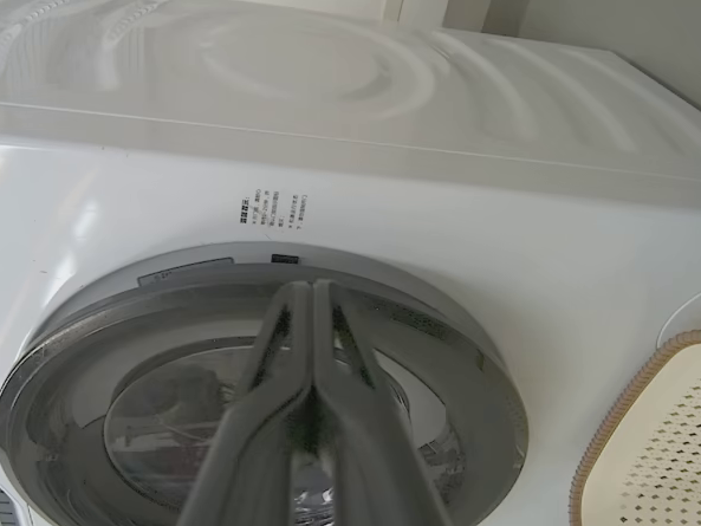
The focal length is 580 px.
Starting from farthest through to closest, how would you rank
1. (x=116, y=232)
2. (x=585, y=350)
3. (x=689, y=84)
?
(x=689, y=84) → (x=585, y=350) → (x=116, y=232)

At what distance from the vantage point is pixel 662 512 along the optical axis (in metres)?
0.604

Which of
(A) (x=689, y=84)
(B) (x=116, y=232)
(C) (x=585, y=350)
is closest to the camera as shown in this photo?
(B) (x=116, y=232)

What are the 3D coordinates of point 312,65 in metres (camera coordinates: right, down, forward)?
(-0.039, -0.194, 0.552)

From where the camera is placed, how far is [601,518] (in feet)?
1.985

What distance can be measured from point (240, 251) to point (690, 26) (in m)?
0.576

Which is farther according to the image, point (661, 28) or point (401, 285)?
point (661, 28)

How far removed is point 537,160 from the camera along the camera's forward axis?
458 millimetres

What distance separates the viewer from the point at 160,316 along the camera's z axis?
41.0cm

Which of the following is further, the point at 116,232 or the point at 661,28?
the point at 661,28

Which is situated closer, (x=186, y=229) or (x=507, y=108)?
(x=186, y=229)

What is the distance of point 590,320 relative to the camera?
50.6cm

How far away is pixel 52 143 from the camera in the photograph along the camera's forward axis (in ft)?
1.202

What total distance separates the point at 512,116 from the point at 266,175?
0.811 feet

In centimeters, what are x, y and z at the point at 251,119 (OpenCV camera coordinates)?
(-7.9, -11.1, 43.6)

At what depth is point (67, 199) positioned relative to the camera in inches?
15.35

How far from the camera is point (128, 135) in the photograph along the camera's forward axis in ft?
1.276

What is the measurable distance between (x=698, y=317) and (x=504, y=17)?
0.691 metres

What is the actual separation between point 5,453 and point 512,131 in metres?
0.516

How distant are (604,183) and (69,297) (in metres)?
0.421

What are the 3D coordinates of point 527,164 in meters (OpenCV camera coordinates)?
(0.132, -0.075, 0.450)

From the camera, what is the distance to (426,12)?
115.6 centimetres

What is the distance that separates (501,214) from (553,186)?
0.043m
